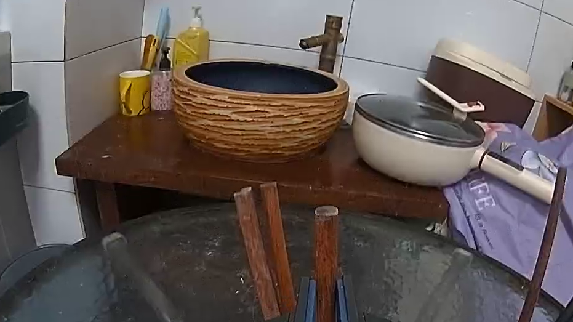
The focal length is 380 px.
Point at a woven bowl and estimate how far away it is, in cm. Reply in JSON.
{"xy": [244, 109], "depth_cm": 63.2}
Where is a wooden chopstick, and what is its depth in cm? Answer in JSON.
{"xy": [538, 274], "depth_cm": 15.8}
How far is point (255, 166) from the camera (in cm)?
70.9
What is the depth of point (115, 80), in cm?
82.6
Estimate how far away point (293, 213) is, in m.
0.59
